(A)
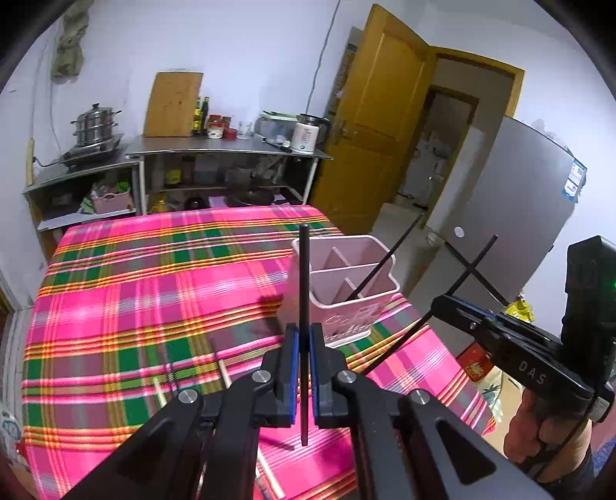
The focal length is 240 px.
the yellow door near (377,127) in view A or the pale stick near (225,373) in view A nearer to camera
the pale stick
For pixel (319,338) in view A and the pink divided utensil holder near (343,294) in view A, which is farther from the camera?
the pink divided utensil holder near (343,294) in view A
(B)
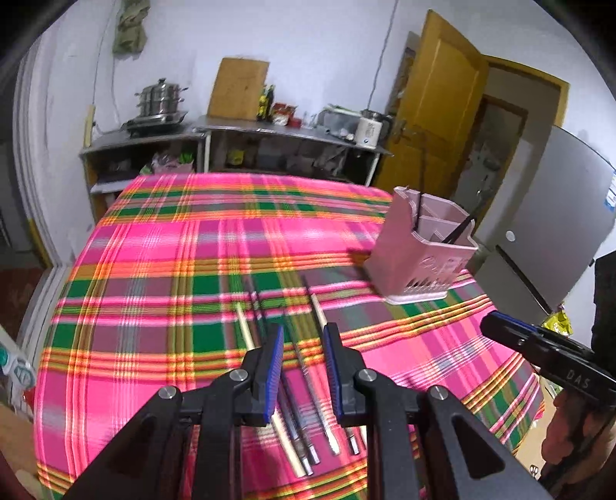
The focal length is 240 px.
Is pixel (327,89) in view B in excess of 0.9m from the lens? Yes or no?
yes
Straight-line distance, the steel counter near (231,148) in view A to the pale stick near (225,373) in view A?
1.14m
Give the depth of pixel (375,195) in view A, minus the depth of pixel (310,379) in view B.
1.79m
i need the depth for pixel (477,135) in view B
2.40m
